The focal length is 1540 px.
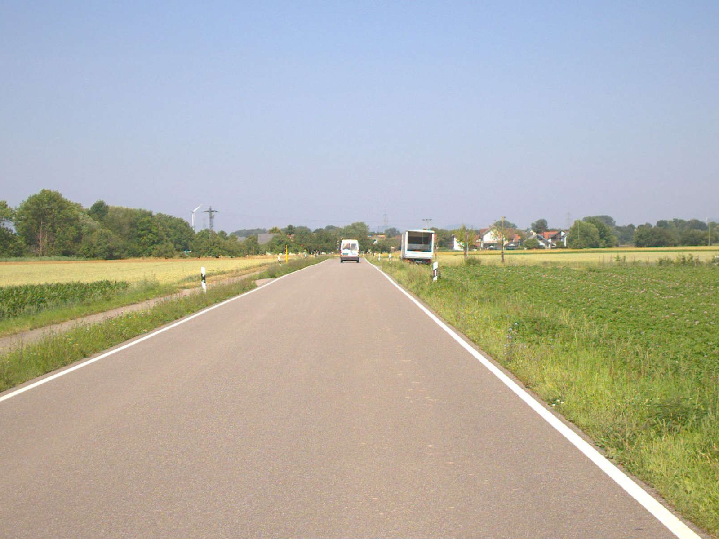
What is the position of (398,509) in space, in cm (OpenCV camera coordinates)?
(23, 138, 890)

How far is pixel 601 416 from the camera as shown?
43.9 ft

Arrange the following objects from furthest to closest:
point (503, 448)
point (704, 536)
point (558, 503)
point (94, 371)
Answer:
point (94, 371) > point (503, 448) > point (558, 503) > point (704, 536)

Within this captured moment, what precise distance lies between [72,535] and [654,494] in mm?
3605

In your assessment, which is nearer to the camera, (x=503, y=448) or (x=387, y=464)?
(x=387, y=464)

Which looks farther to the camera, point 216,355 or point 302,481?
point 216,355

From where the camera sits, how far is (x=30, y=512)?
8988 millimetres

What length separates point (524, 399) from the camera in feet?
50.1

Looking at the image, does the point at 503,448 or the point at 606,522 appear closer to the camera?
the point at 606,522

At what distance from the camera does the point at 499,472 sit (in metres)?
10.5

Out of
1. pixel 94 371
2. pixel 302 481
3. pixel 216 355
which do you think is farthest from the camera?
pixel 216 355

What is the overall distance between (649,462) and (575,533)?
7.70 ft

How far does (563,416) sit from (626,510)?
15.9 ft

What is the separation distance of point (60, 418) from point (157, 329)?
15.4 meters

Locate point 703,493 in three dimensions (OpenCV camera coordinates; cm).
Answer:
(207, 134, 927)

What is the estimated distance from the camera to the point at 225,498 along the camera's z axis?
30.4ft

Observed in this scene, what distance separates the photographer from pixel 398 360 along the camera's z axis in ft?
66.3

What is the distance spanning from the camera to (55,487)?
10.0 m

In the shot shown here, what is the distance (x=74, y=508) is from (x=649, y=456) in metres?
3.90

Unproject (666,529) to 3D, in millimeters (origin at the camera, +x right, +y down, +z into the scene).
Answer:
(1673, 1408, 8387)

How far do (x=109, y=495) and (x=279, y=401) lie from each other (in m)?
5.35

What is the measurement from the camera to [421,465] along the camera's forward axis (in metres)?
10.7

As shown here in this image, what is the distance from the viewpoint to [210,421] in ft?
43.8
